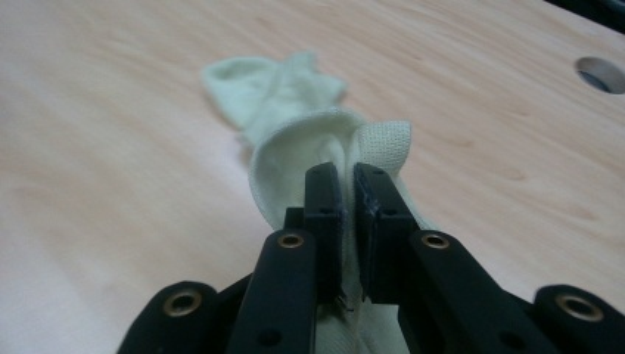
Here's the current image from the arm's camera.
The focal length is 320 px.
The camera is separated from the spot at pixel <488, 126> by 0.25 meters.
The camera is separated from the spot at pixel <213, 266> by 0.18 meters.
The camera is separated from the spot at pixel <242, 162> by 0.21 meters.
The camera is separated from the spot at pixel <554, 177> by 0.23 meters.
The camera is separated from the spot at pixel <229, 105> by 0.23 meters.
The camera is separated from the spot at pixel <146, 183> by 0.20 meters.
